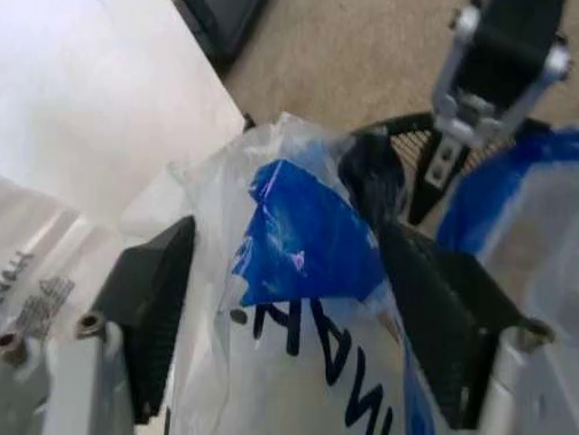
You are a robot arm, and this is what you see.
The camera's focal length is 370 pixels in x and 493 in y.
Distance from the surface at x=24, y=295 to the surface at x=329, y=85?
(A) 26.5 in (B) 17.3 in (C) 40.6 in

(A)

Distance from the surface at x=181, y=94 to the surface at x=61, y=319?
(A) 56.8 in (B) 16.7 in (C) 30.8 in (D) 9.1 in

(B)

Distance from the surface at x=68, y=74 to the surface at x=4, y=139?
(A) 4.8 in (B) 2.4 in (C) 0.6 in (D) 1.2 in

(A)

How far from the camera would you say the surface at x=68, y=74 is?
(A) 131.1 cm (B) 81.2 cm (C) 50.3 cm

(C)

